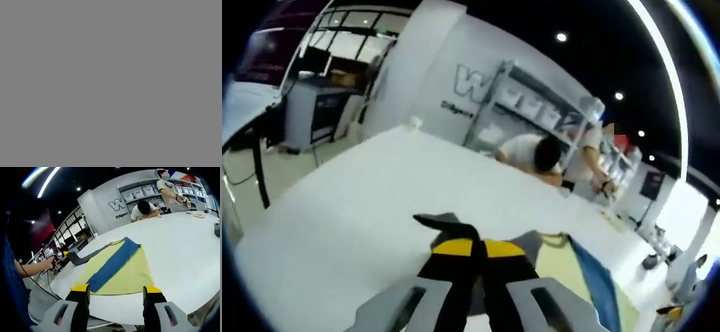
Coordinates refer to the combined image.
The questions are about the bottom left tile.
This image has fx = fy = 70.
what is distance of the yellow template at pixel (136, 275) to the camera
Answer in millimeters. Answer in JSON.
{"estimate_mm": 218}
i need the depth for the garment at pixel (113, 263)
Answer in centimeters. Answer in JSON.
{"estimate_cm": 33.3}
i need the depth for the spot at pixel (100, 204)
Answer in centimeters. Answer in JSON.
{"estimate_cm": 244.2}
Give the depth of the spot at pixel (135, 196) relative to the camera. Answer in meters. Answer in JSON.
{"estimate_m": 1.635}
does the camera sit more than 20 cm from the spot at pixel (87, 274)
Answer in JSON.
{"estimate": true}
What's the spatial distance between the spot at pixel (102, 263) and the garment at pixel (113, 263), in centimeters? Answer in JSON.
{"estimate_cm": 7.8}
